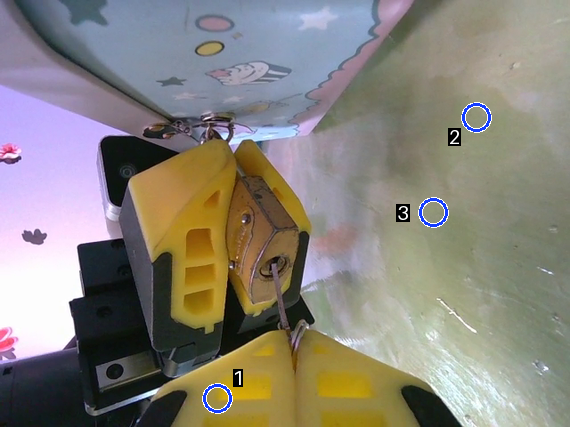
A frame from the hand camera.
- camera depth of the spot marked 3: 10.5 centimeters
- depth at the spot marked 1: 6.5 centimeters
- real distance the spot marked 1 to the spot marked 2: 8.5 centimeters
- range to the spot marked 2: 8.3 centimeters
